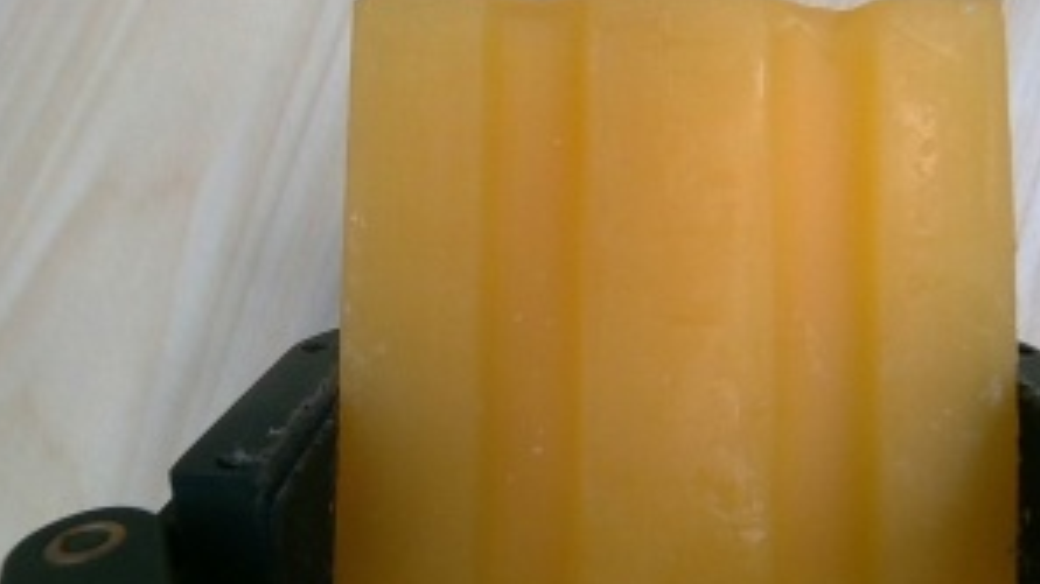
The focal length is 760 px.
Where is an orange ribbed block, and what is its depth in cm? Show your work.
Pixel: (670, 375)
Endpoints: (344, 363), (1013, 363)
Span in the image = 1013 - 344 = 669 px
True span ≈ 6.6 cm
Distance from the camera = focal length × true span / span in the image = 760 × 6.6 / 669 = 7.5 cm
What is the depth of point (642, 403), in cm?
7.2
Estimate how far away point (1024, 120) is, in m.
0.142
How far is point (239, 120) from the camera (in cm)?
15.3
